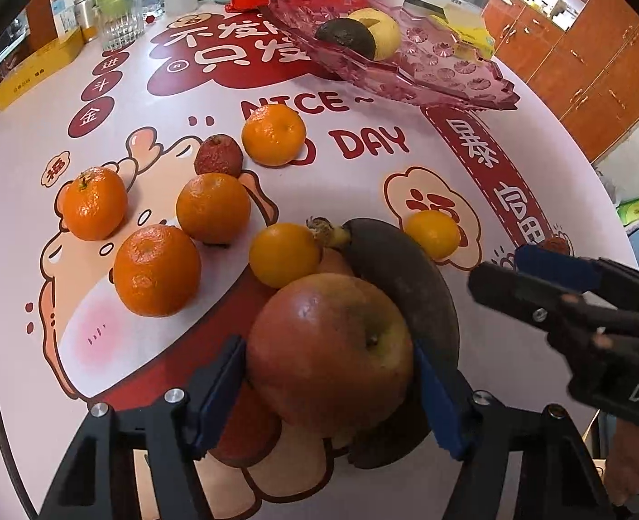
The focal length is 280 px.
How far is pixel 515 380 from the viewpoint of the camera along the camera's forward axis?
15.1 centimetres

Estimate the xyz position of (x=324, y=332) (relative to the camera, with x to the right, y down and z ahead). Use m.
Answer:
(0.002, 0.023, 0.086)

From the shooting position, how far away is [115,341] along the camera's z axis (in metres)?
0.118

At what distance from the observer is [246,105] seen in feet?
0.666

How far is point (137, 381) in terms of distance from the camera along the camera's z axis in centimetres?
11.3

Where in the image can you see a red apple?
(331,352)

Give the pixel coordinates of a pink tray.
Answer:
(463, 76)

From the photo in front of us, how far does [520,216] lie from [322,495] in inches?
10.94

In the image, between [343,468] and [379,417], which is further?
[343,468]

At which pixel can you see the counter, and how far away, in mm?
[485,180], 224 mm

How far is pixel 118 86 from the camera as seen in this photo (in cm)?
19.7

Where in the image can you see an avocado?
(347,37)

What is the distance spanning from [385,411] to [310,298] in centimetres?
4.9

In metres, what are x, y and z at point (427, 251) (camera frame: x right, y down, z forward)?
(0.063, -0.005, 0.155)

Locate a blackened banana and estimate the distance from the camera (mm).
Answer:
[410,275], 137 mm

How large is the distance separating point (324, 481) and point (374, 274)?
114 mm

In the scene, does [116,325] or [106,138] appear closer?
[116,325]

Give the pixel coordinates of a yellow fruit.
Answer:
[383, 31]

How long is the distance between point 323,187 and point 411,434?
6.08 inches

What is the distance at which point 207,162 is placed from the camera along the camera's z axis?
149 mm

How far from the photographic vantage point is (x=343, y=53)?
0.470ft

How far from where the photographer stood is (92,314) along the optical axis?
0.120 meters

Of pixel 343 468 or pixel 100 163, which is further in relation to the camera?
pixel 100 163
